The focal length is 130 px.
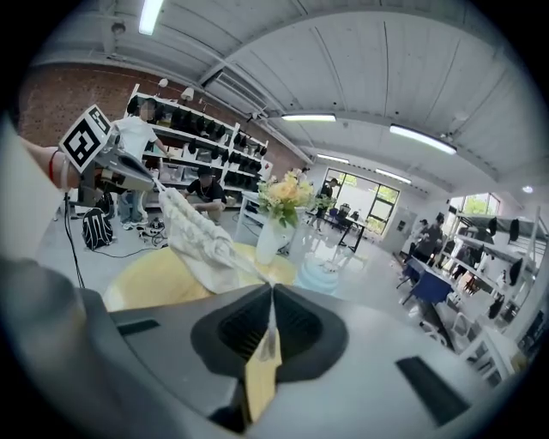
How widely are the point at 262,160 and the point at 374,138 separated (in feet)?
9.936

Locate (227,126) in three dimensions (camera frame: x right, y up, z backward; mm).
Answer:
(-1005, 1920, -2196)

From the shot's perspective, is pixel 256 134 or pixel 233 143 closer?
pixel 233 143

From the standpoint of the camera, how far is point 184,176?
6.614 feet

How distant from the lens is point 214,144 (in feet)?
7.145

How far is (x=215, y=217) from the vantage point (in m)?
1.925

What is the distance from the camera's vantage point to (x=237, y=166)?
2.848 m

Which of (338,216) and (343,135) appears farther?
(338,216)

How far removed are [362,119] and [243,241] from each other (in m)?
3.196

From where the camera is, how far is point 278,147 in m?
4.362

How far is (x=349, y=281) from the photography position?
6.119 ft

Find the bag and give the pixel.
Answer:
(199, 239)

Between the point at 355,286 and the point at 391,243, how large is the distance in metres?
4.242

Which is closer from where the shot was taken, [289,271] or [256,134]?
[289,271]

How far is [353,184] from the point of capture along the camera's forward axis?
4.869m

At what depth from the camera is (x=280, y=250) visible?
77.75 inches

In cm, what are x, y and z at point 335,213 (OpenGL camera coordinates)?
(257.3, 32.6, -535.8)

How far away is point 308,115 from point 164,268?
3.093 metres
